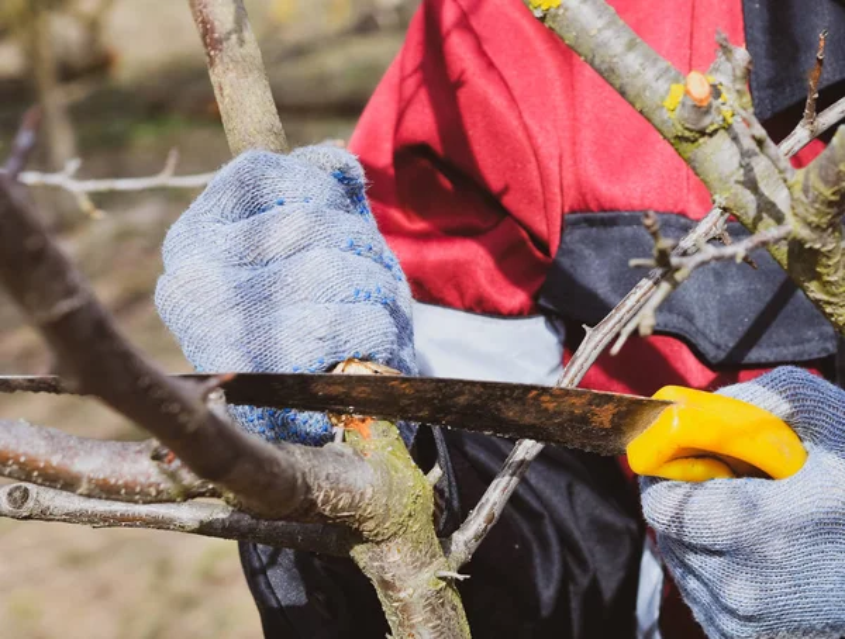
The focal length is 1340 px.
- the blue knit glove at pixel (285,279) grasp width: 9.9 cm.
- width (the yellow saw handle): 3.4 cm.
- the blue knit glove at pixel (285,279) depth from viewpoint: 55.4 cm.
